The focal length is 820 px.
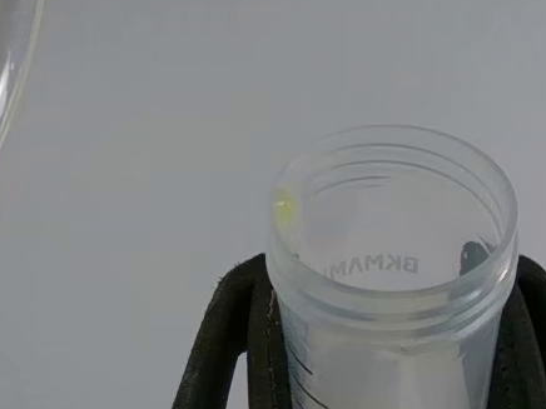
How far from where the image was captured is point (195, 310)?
364 millimetres

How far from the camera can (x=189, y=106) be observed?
1.277ft

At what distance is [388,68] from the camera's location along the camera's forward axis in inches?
15.67

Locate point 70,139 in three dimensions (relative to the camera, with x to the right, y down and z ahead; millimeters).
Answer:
(-91, -28, 383)

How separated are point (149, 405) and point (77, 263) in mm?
71

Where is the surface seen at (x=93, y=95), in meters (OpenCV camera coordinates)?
(-0.082, -0.049, 0.388)

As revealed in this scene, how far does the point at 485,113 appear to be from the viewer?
39.4 cm

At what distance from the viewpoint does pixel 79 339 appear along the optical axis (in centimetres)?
35.9

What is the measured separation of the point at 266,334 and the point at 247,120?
24.5 cm

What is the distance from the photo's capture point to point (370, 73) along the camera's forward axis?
1.302 feet

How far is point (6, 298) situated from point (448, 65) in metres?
0.23

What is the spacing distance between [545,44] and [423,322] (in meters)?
0.30

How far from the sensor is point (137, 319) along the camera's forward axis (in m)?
0.36

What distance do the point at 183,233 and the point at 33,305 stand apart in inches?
2.88

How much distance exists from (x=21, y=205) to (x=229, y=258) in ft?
0.31

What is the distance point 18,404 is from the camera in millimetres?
351

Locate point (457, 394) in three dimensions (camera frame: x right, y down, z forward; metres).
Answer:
(0.035, 0.036, 0.148)

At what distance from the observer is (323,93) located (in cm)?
39.4
